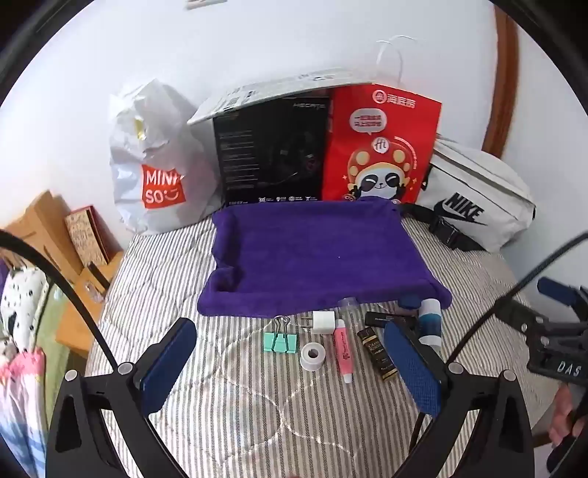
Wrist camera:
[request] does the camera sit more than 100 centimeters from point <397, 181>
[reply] no
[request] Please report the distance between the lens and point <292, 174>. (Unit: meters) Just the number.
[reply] 0.431
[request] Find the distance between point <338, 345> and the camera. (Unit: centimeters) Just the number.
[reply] 26.8
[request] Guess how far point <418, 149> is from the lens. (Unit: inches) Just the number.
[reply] 14.8
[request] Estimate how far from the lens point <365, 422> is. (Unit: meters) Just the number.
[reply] 0.203
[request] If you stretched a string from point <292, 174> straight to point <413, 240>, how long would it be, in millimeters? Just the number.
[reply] 283
